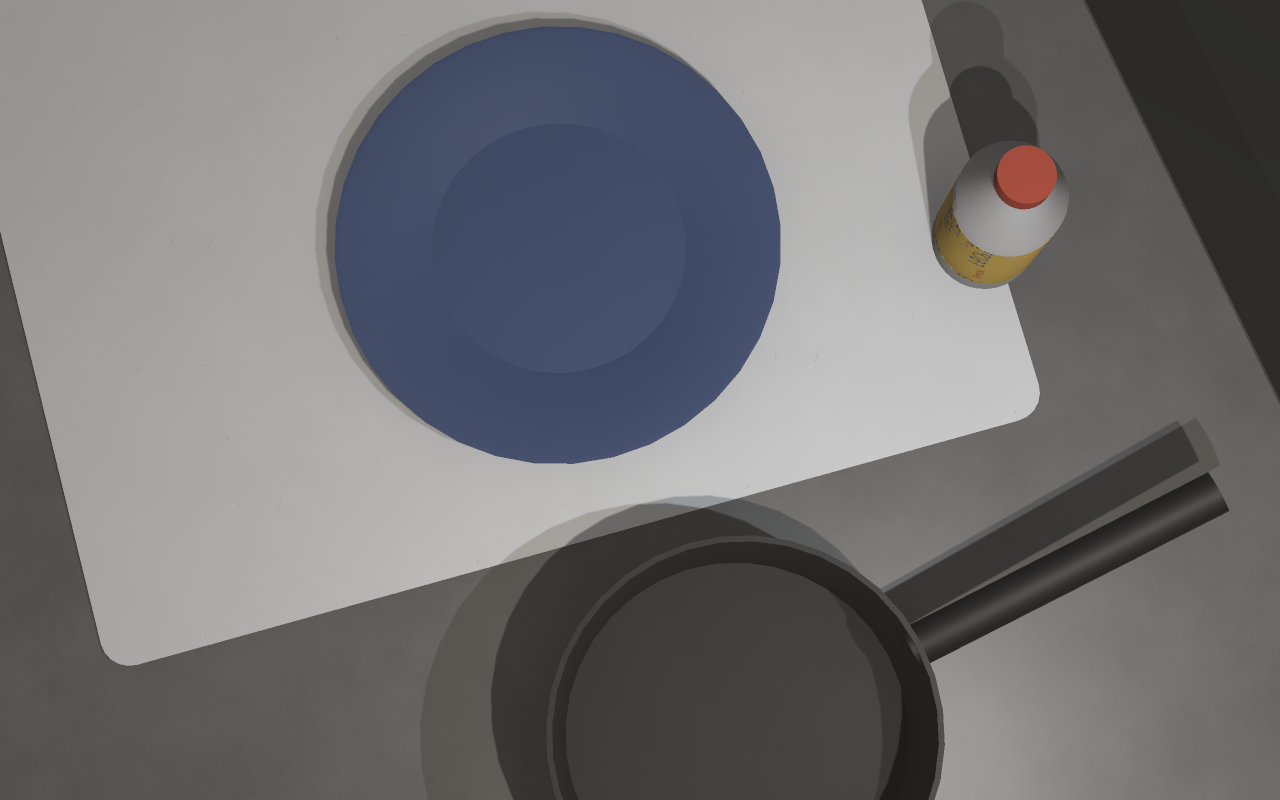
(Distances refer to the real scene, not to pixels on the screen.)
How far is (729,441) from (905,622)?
17.6 centimetres

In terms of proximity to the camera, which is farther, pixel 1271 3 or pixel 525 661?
pixel 1271 3

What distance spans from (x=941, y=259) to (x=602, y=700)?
0.310 m

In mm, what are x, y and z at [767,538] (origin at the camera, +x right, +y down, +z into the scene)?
(65, 70, 1183)

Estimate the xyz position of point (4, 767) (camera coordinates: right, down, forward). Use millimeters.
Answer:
(-349, 202, 1281)

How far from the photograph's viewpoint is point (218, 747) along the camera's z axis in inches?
50.49

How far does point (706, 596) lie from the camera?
50.76 inches

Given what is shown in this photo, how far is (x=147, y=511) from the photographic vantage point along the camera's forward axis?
1299mm

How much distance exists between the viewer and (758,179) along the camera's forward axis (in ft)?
4.289

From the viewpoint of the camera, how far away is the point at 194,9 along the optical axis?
133.9 cm

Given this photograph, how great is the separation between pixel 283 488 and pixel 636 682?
224mm

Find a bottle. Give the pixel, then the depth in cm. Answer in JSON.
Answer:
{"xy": [999, 214], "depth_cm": 119.2}

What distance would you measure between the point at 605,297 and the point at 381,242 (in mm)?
129

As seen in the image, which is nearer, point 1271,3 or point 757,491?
point 757,491

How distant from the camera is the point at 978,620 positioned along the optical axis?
1.171m

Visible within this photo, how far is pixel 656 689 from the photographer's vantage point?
1282 millimetres

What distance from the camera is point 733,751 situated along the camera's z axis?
127.7 cm
